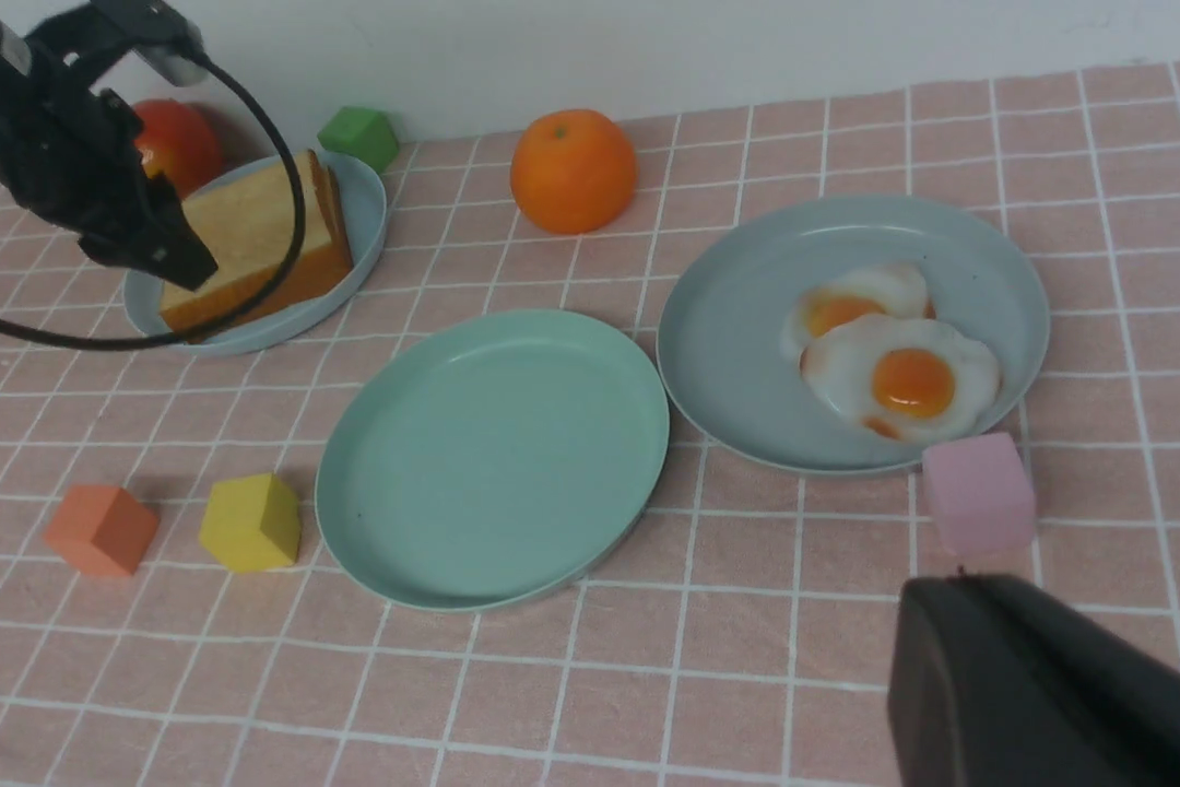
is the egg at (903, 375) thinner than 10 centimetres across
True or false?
true
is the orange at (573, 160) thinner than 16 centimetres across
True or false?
true
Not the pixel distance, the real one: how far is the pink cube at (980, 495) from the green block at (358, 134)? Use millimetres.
Roughly 485 millimetres in a straight line.
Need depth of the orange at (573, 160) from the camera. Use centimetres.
56.7 centimetres from the camera.
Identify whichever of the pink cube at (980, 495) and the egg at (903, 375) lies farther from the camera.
That's the egg.
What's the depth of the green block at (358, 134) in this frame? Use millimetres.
Depth: 691 millimetres.
